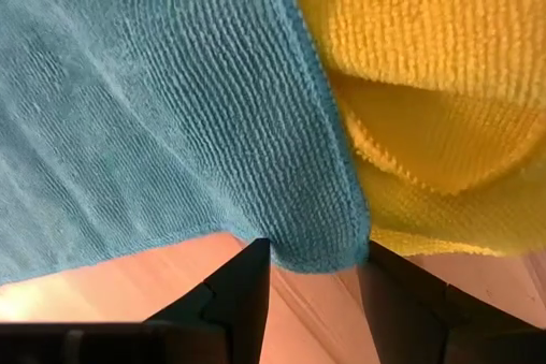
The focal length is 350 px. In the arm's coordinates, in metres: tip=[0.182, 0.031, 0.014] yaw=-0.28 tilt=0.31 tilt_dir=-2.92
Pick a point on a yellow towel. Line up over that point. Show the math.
Yellow towel: at (480, 84)
Going straight down, the gripper lands at: (337, 207)
Offset right in the image ≈ 0.034 m
Offset up in the image ≈ 0.055 m
Image right, in the arm's axes = (cos(yaw), sin(yaw)) = (cos(-0.28), sin(-0.28)) = (0.961, -0.276)
Image up, in the arm's axes = (-sin(yaw), cos(yaw)) = (0.276, 0.961)
Move = offset right · image right + offset up · image up = 0.034 · (0.961, -0.276) + 0.055 · (0.276, 0.961) = (0.048, 0.043) m
New position = tip + move = (0.182, 0.031) + (0.048, 0.043) = (0.230, 0.074) m
Length of the move = √(0.048² + 0.043²) = 0.064 m
Lined up before moving (within 0.02 m)? 0.064 ≥ 0.02, so no
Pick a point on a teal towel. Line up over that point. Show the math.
Teal towel: at (110, 134)
Going straight down, the gripper lands at: (337, 207)
Offset right in the image ≈ -0.095 m
Offset up in the image ≈ 0.024 m
Image right, in the arm's axes = (cos(yaw), sin(yaw)) = (cos(-0.28), sin(-0.28)) = (0.961, -0.276)
Image up, in the arm's axes = (-sin(yaw), cos(yaw)) = (0.276, 0.961)
Move = offset right · image right + offset up · image up = -0.095 · (0.961, -0.276) + 0.024 · (0.276, 0.961) = (-0.085, 0.049) m
New position = tip + move = (0.182, 0.031) + (-0.085, 0.049) = (0.097, 0.080) m
Length of the move = √((-0.085)² + 0.049²) = 0.098 m
Lined up before moving (within 0.02 m)? 0.098 ≥ 0.02, so no
